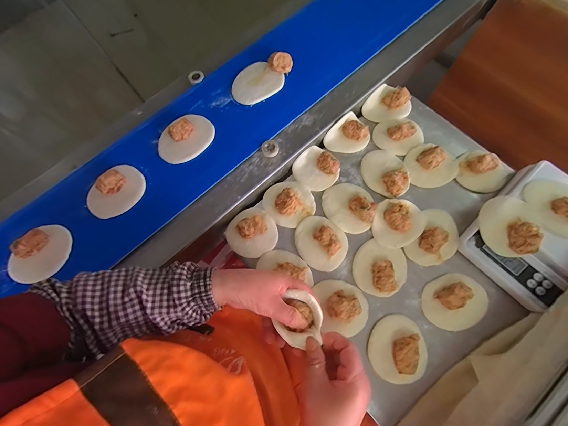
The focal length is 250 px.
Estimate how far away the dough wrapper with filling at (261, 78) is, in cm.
48.8
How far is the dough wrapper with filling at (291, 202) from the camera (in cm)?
45.5
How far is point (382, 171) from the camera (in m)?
0.446
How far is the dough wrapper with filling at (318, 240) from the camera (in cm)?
42.6
